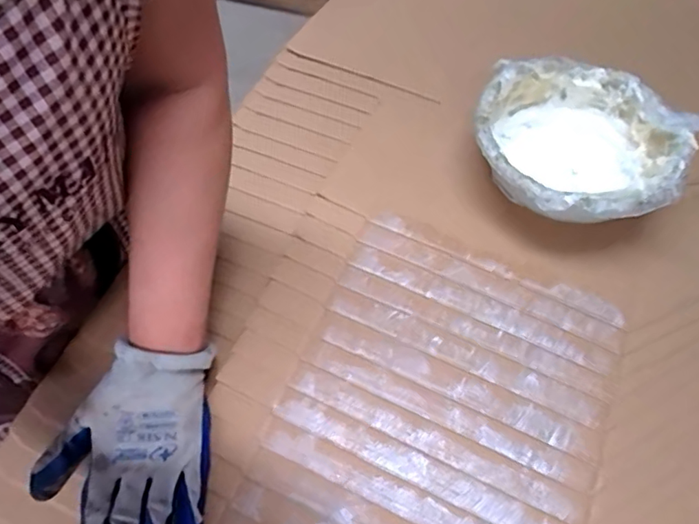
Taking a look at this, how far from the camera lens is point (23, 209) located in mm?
258

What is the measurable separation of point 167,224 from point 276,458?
7.94 inches

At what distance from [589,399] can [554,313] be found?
7.7 centimetres

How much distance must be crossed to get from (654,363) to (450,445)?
198 millimetres

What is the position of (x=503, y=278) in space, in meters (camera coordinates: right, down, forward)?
(0.140, 0.016, 0.471)

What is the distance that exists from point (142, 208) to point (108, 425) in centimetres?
16.5

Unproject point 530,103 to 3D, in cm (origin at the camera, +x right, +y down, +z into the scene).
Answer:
(19.5, -16.9, 56.4)

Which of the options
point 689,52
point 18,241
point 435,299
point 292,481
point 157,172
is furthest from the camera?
point 689,52

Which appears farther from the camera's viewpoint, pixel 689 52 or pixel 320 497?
pixel 689 52

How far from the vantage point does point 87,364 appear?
490mm

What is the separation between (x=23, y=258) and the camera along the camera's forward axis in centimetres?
29.3

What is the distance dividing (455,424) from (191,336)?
0.224 m

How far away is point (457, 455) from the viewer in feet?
1.335

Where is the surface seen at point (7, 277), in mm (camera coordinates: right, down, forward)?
(-188, 9, 299)

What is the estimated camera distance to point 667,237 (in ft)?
1.627

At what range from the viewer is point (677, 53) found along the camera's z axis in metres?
0.817

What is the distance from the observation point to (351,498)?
0.401 meters

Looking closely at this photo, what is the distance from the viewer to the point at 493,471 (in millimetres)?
400

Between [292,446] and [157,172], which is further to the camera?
[292,446]

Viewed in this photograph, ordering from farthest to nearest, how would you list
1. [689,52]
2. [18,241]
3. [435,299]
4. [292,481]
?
1. [689,52]
2. [435,299]
3. [292,481]
4. [18,241]

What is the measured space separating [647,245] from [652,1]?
53.3cm

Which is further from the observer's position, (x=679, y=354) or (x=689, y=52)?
(x=689, y=52)

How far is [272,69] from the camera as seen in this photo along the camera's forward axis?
64.8 centimetres
